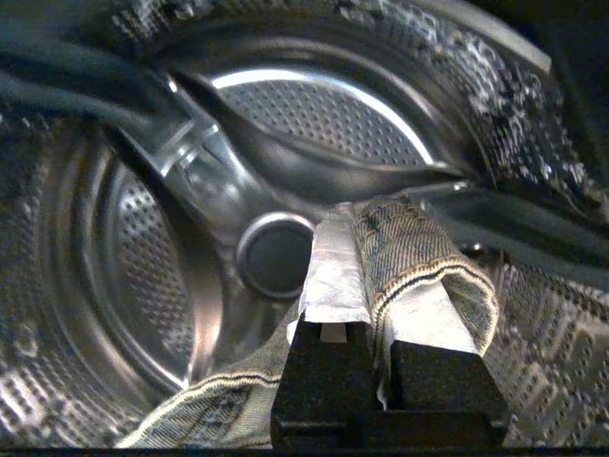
What's the depth to pixel (103, 402)? Use mm. Digits only.
502
For this image, is the camera closer to pixel (63, 385) or not, when compared with pixel (441, 194)?
Yep
Report the point-to-point distance between pixel (63, 385) and pixel (441, 194). Use mm. Digits only.
523
Tell me how far it is between pixel (113, 322) and pixel (103, 402). Use mm. Digits only.
94
Judge whether pixel (93, 199) lies more than 300 mm away from the camera.
Yep
Distance of pixel (282, 290) from the lens? Use mm. Digits only.
500
